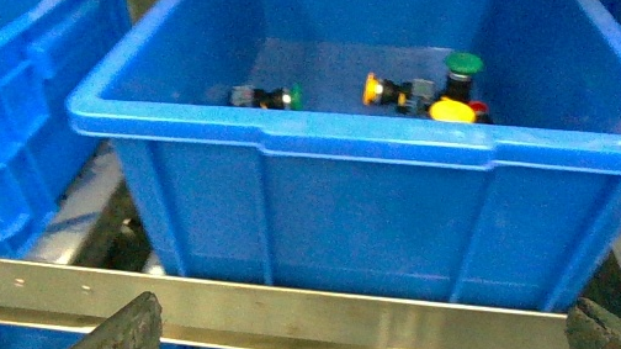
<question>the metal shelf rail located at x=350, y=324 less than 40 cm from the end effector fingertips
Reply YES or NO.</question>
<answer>YES</answer>
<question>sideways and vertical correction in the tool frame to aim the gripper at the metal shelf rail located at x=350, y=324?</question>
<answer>1.8 cm right; 18.0 cm down</answer>
